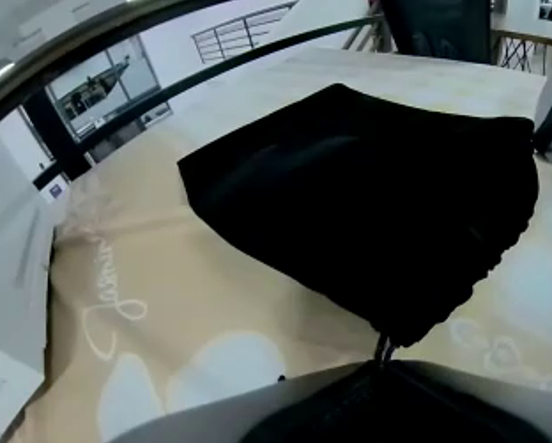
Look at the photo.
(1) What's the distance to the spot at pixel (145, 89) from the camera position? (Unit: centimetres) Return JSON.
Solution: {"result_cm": 622.5}
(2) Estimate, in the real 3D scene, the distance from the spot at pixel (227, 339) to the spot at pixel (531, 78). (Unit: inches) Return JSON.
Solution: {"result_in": 20.4}
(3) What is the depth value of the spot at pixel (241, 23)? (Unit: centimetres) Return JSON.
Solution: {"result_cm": 457.8}
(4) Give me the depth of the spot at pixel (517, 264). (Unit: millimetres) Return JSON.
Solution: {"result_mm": 103}
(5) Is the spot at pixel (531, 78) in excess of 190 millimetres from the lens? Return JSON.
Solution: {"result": true}
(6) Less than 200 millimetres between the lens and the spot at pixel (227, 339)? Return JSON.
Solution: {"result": true}
